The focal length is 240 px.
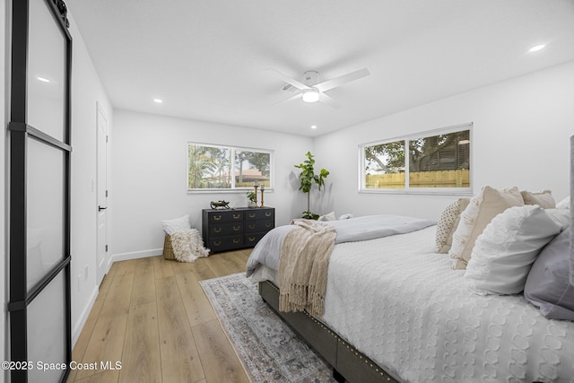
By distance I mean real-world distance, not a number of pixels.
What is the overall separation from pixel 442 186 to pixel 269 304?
305 centimetres

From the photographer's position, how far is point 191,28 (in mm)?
1910

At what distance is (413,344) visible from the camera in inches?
40.1

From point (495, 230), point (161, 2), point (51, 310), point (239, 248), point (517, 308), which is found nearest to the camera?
point (517, 308)

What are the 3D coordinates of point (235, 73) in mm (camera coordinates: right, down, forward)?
(-577, -1315, 2650)

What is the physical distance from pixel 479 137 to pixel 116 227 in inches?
213

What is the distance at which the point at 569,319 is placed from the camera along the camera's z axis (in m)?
0.76

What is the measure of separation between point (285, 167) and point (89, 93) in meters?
3.73

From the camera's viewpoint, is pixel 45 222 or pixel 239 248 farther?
pixel 239 248

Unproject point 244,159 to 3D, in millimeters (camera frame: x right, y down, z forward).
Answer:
(-911, -690, 5062)

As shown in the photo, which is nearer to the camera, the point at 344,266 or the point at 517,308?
the point at 517,308

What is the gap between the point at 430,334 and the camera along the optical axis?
97cm

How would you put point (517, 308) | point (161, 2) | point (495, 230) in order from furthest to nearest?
1. point (161, 2)
2. point (495, 230)
3. point (517, 308)

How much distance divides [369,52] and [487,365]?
237 centimetres

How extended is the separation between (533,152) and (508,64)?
1008 mm

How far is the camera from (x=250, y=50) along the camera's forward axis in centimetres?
220

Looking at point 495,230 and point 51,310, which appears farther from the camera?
point 51,310

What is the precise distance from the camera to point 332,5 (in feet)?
5.47

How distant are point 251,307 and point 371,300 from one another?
145 centimetres

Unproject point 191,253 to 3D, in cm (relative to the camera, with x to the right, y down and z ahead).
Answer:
(-154, 100, 383)

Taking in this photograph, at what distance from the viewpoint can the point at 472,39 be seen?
6.64 feet

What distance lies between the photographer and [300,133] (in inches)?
217

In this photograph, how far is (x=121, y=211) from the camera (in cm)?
379
